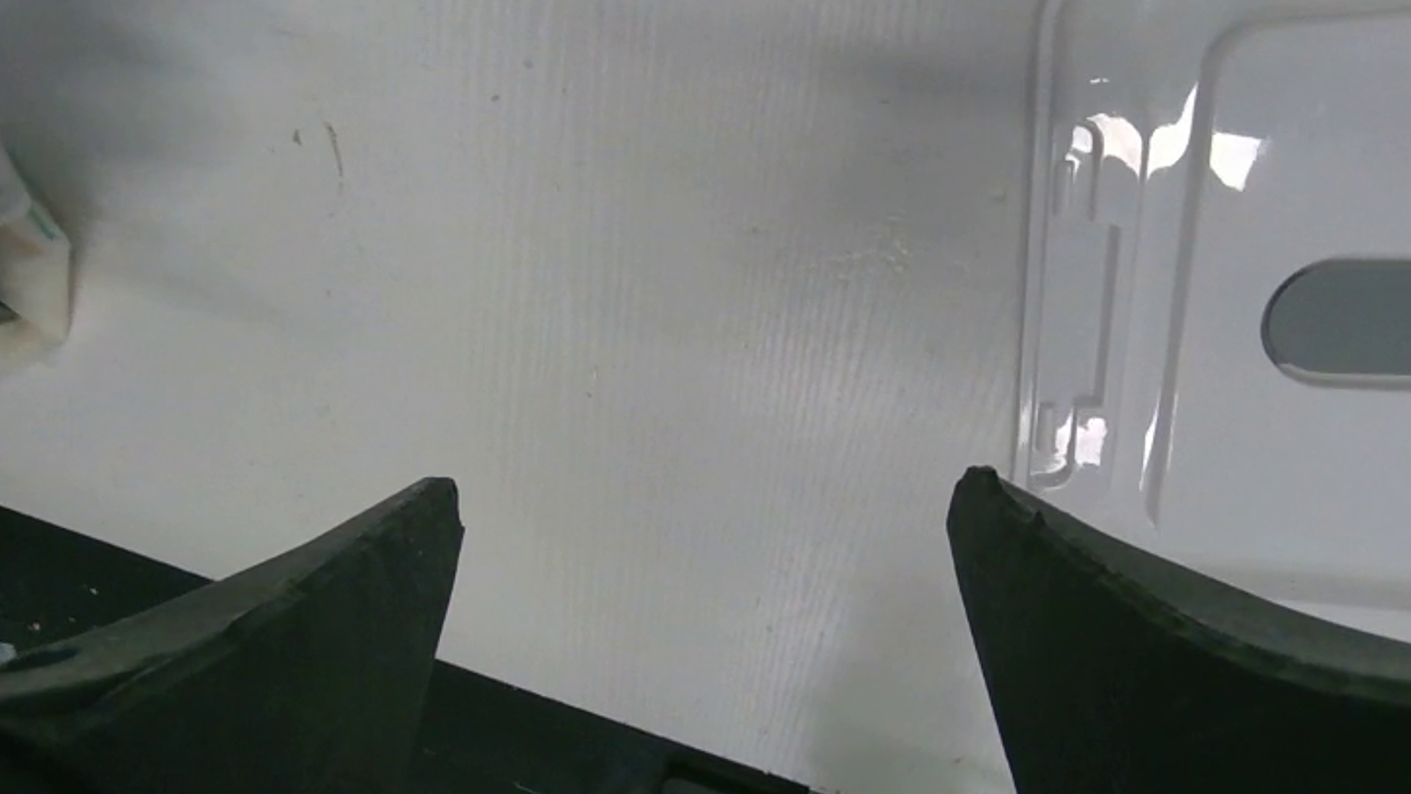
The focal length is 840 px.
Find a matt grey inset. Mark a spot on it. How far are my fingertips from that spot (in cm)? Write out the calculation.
Where the fingertips would meet: pixel (693, 482), depth ≈ 14.9 cm
Matt grey inset: pixel (1368, 315), depth ≈ 22.0 cm
Ahead = object depth - fingertip depth = 22.0 - 14.9 = 7.1 cm
Right of the fingertips ≈ 17.9 cm
Down from the fingertips ≈ -3.5 cm
Total distance = sqrt(ahead^2 + right^2 + down^2) = sqrt(7.1^2 + 17.9^2 + (-3.5)^2) = 19.6 cm
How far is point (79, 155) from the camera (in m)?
0.345
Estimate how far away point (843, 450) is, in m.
0.297
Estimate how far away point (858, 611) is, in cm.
32.0
